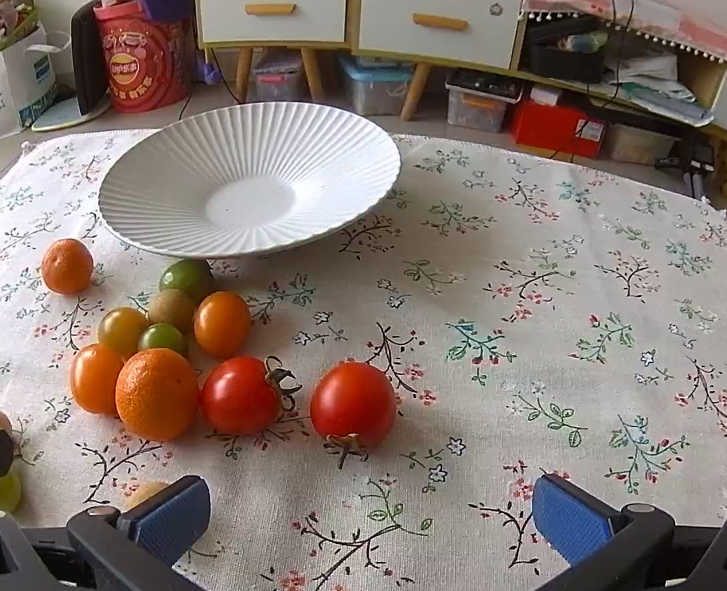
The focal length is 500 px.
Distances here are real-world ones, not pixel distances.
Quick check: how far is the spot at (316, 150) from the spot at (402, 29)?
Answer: 836 mm.
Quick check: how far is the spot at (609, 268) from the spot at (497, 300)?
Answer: 103 mm.
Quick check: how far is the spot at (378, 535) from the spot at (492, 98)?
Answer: 1156 mm.
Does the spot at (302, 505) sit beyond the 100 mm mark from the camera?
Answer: Yes.
